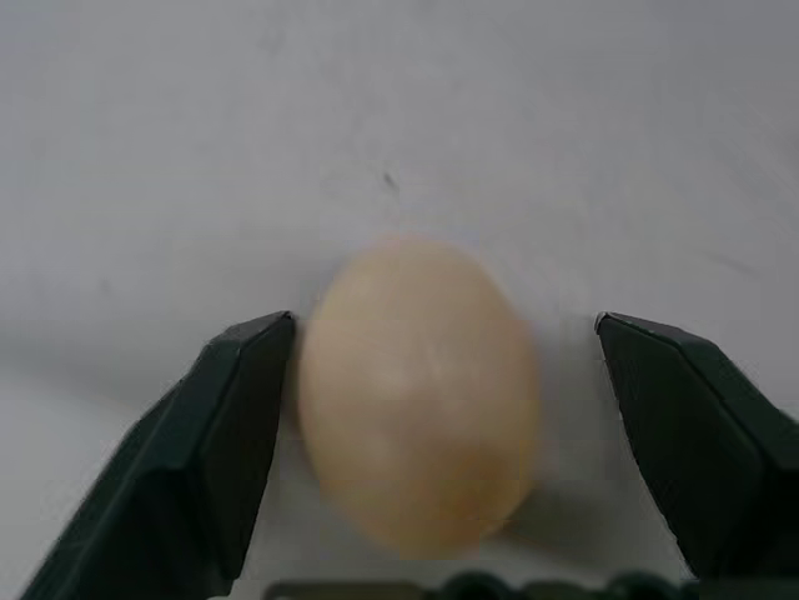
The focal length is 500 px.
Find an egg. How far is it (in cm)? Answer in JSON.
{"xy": [417, 380], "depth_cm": 7.5}
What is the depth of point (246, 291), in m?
0.109
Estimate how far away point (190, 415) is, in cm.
6.3
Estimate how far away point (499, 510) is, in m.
0.080
